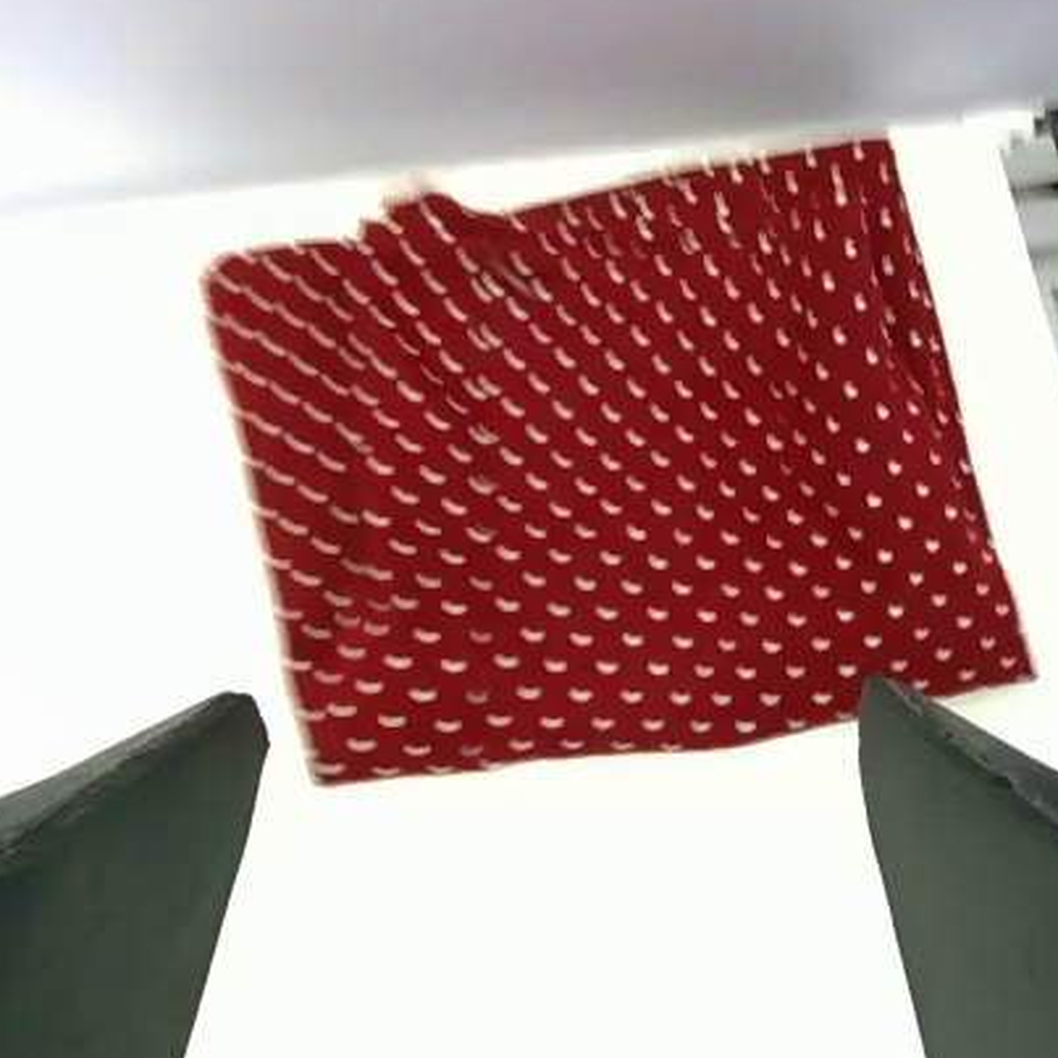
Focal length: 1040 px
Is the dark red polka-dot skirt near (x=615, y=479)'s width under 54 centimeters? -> Yes.
